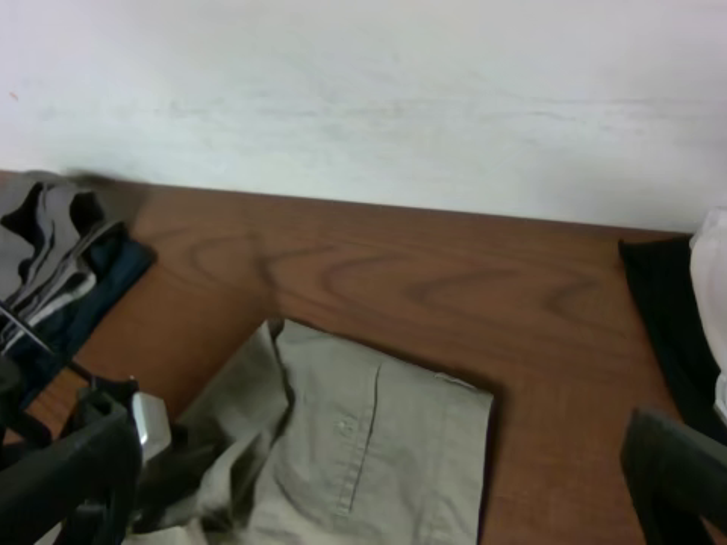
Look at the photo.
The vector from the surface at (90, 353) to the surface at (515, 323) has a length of 50 centimetres.
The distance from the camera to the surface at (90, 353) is 61 centimetres.
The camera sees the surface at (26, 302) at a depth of 61 centimetres.
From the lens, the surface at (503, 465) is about 40 centimetres away.
